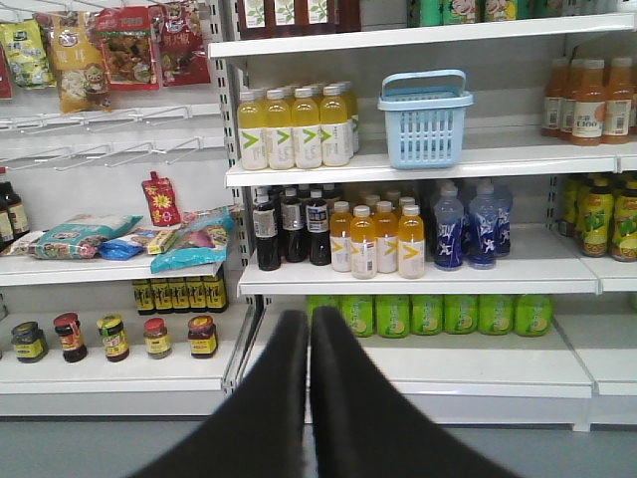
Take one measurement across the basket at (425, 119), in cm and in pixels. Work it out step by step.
Real size ≈ 16.3 cm
Edges: (386, 123), (464, 116)
Apparent size = √((464 - 386)² + (123 - 116)²) = 78 px
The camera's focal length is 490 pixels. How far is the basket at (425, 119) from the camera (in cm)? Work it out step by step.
Distance from the camera = focal length × real size / apparent size = 490 × 16.3 / 78 = 102.4 cm
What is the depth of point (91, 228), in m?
1.45
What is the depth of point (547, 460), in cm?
118.7
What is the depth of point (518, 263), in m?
1.28
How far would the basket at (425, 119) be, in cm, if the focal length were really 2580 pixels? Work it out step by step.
Distance from the camera = focal length × real size / apparent size = 2580 × 16.3 / 78 = 539.2 cm
